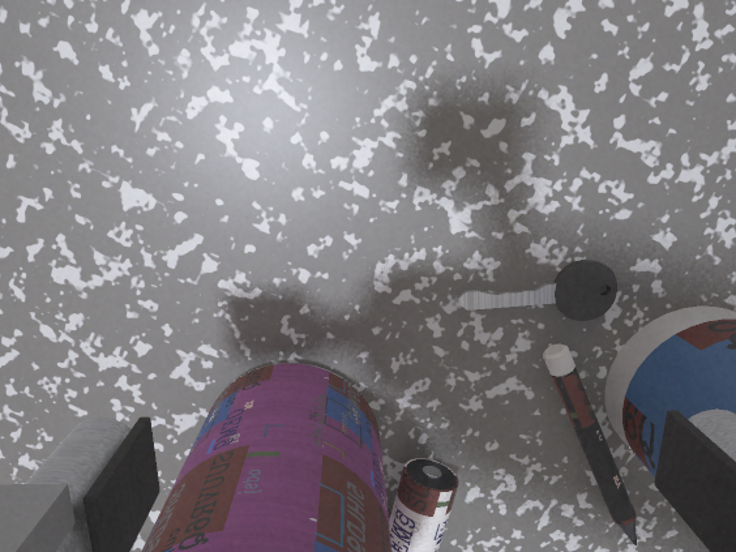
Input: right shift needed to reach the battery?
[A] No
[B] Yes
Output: B
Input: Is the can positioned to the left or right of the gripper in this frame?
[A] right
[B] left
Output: B
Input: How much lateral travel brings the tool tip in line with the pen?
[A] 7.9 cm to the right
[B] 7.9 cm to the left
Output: A
